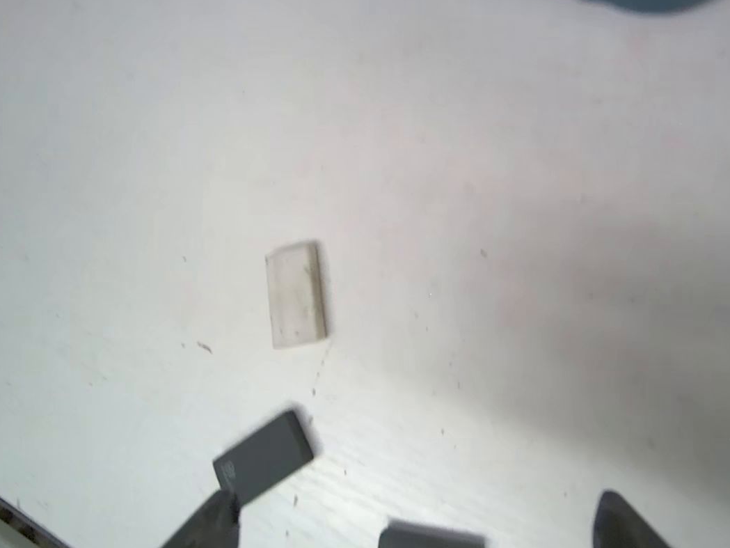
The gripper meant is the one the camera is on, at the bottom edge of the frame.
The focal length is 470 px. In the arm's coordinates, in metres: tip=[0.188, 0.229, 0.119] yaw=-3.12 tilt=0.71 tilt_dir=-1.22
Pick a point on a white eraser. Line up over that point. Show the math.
White eraser: at (296, 295)
Spot straight below the gripper: (482, 430)
Error right in the picture ≈ -0.087 m
Error up in the picture ≈ 0.056 m
Picture right, in the arm's axes = (cos(yaw), sin(yaw)) = (cos(-3.12), sin(-3.12)) = (-1.000, -0.022)
Picture up, in the arm's axes = (-sin(yaw), cos(yaw)) = (0.022, -1.000)
Move = error right × picture right + error up × picture up = -0.087 × (-1.000, -0.022) + 0.056 × (0.022, -1.000) = (0.088, -0.054) m
Target = tip + move = (0.188, 0.229) + (0.088, -0.054) = (0.276, 0.175) m
Distance to move = √(0.088² + (-0.054)²) = 0.103 m
Lined up before moving (within 0.02 m)? 0.103 ≥ 0.02, so no
